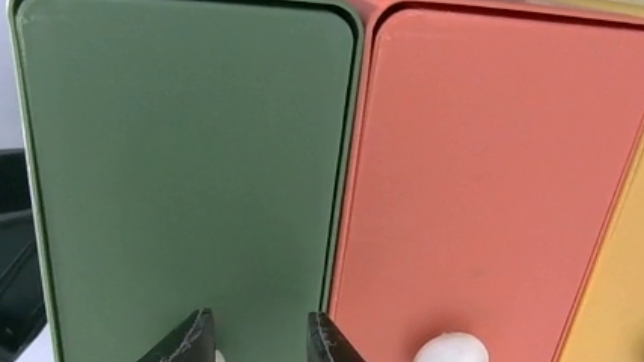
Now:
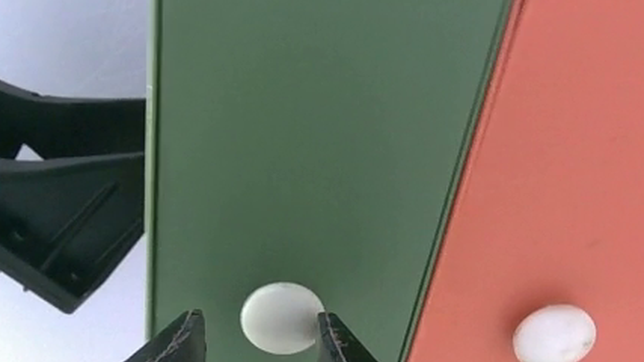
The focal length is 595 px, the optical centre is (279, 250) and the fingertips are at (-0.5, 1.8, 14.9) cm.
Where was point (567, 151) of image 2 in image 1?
[440, 195]
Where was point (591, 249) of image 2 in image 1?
[478, 278]
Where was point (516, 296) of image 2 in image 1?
[411, 327]
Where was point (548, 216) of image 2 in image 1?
[432, 252]
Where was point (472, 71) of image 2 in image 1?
[338, 129]
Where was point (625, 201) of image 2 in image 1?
[501, 234]
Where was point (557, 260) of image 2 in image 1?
[448, 290]
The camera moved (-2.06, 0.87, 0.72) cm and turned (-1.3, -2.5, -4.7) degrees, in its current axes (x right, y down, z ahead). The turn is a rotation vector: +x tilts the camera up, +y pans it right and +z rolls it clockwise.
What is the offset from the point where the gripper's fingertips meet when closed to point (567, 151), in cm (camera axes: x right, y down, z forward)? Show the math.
Match in image 1: (440, 195)
Lens distortion: small
With the camera's turn undone = (440, 195) rotated by (1.3, 2.5, 4.7) degrees = (473, 195)
Parallax in x = 473 - 567 = -94 px
Pixels from centre = 473 - 279 = 194 px
Depth = (focal length × move right - pixels from centre × move ahead) / parallax = (595 × (-2.06) - 194 × 0.72) / (-94) = (-1225.7 - 139.68) / (-94) = -1365.38 / (-94) = 14.5 cm
Right of the camera = (x - centre x) × depth / focal length = (567 - 279) × 14.5 / 595 = 7.0 cm
Down from the camera = (y - centre y) × depth / focal length = (151 - 250) × 14.5 / 595 = -2.4 cm
Offset = (right, down, depth) - fingertips = (7.0, -2.4, 14.5) - (-0.5, 1.8, 14.9) = (7.5, -4.2, -0.4) cm
Would closing now pinch that exact spot? no
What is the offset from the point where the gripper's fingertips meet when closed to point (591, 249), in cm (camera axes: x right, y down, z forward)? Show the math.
Match in image 1: (478, 278)
Lens distortion: small
With the camera's turn undone = (478, 278) rotated by (1.3, 2.5, 4.7) degrees = (505, 282)
Parallax in x = 505 - 591 = -86 px
Pixels from centre = 505 - 279 = 226 px
Depth = (focal length × move right - pixels from centre × move ahead) / parallax = (595 × (-2.06) - 226 × 0.72) / (-86) = (-1225.7 - 162.72) / (-86) = -1388.42 / (-86) = 16.1 cm
Right of the camera = (x - centre x) × depth / focal length = (591 - 279) × 16.1 / 595 = 8.4 cm
Down from the camera = (y - centre y) × depth / focal length = (249 - 250) × 16.1 / 595 = 0.0 cm
Offset = (right, down, depth) - fingertips = (8.4, 0.0, 16.1) - (-0.5, 1.8, 14.9) = (8.9, -1.8, 1.2) cm
Would closing now pinch that exact spot? no
